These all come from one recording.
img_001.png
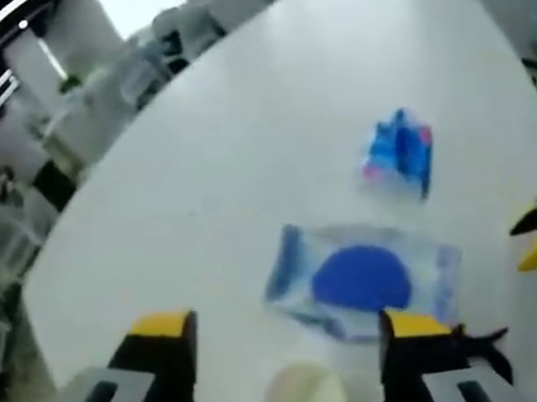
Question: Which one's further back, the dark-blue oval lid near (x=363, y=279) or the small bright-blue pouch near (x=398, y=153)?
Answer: The small bright-blue pouch

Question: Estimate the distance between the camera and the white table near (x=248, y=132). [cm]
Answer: Approximately 52.5 cm

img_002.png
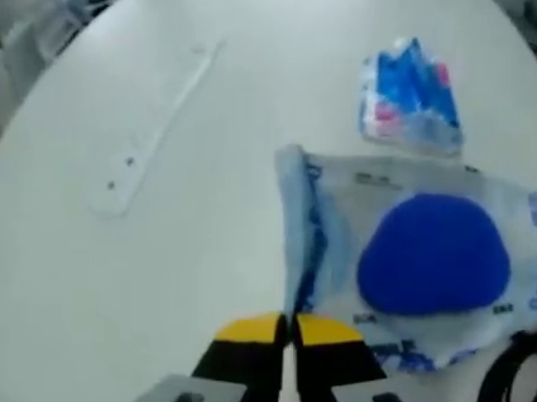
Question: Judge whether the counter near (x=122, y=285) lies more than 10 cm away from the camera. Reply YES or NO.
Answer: YES

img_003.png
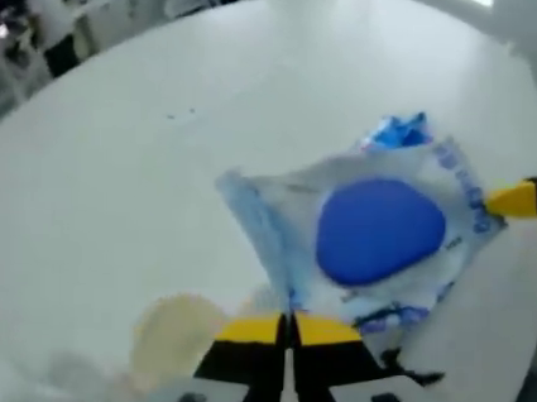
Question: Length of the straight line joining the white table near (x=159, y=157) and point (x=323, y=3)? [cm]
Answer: Approximately 99.7 cm

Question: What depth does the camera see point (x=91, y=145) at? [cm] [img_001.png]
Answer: Approximately 237.9 cm

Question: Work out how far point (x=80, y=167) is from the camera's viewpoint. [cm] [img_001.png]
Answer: Approximately 253.1 cm

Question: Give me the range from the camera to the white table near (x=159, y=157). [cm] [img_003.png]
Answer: Approximately 34.0 cm

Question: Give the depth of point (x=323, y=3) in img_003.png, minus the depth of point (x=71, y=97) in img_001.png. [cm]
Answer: -137.9 cm

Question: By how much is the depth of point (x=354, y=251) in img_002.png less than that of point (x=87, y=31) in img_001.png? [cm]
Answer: 309.6 cm

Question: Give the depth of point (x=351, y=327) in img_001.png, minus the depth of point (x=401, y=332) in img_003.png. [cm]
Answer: 4.3 cm

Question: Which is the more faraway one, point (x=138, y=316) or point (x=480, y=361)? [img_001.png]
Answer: Point (x=138, y=316)

